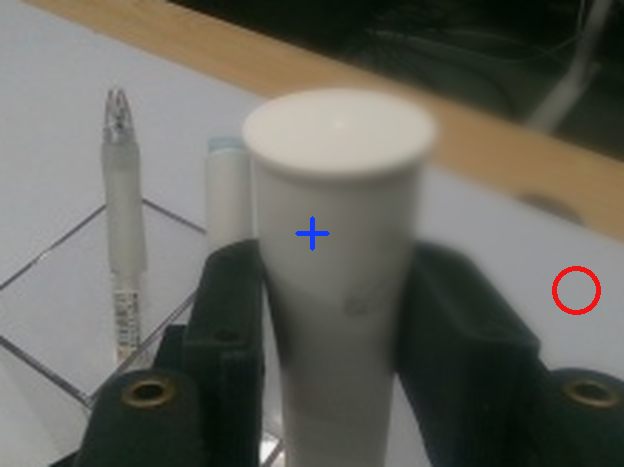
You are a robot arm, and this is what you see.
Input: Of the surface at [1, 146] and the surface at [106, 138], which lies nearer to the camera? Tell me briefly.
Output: It's the surface at [106, 138].
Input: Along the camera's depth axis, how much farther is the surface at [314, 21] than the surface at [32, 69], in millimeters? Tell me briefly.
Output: Approximately 1221 mm.
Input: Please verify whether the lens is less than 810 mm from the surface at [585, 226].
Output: Yes
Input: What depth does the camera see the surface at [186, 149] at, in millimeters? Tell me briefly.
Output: Roughly 374 mm from the viewpoint.
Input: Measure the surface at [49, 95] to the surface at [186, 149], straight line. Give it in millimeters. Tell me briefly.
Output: They're about 118 mm apart.
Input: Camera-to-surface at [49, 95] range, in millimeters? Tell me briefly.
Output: Maybe 413 mm.
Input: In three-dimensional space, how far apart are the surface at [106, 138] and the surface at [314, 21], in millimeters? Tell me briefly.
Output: About 1574 mm.
